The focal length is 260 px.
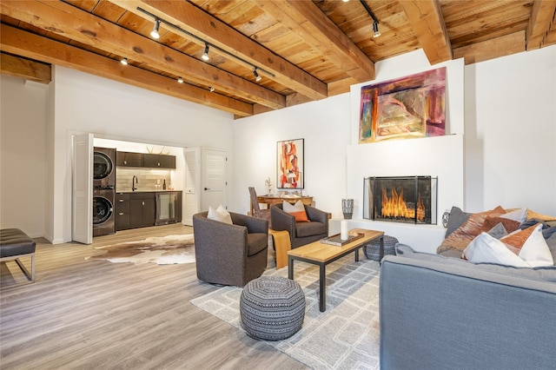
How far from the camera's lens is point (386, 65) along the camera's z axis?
4.72m

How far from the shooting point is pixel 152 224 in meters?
6.69

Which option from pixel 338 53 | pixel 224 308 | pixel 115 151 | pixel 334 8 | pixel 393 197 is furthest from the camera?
pixel 115 151

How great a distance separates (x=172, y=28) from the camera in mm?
3229

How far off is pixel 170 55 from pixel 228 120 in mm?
3451

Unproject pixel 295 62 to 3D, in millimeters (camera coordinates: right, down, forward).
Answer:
(319, -2199, 4707)

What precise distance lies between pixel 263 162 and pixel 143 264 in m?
4.01

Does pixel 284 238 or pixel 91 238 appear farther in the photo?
pixel 91 238

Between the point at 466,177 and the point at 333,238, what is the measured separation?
268cm

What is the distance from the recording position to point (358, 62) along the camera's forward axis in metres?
4.19

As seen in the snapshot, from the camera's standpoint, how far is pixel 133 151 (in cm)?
716

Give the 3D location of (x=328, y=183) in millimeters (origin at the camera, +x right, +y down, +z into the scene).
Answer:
(1109, -28, 5742)

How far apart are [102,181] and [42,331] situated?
4018 millimetres

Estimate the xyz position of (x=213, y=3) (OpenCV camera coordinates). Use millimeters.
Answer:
(-757, -2119, 3078)

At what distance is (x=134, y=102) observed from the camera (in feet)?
18.6

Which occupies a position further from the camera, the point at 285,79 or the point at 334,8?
the point at 285,79

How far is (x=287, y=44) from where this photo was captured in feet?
13.3

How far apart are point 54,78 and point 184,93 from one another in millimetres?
2205

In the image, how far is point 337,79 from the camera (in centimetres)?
550

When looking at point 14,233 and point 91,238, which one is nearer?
point 14,233

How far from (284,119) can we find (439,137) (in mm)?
3468

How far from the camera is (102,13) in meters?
3.27

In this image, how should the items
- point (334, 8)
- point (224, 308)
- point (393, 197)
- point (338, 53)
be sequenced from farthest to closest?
1. point (393, 197)
2. point (338, 53)
3. point (334, 8)
4. point (224, 308)
